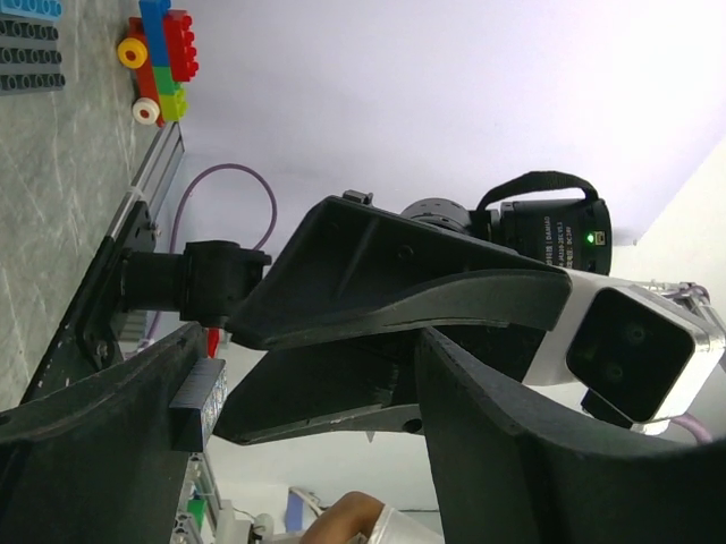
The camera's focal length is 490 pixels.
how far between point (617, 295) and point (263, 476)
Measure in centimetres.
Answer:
That's roughly 212 cm.
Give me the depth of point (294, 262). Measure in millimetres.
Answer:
Estimated at 173 mm.
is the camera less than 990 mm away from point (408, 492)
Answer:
no
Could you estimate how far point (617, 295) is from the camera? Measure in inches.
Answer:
8 in or so.
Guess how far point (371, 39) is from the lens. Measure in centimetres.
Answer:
Approximately 63 cm.
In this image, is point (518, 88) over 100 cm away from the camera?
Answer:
no
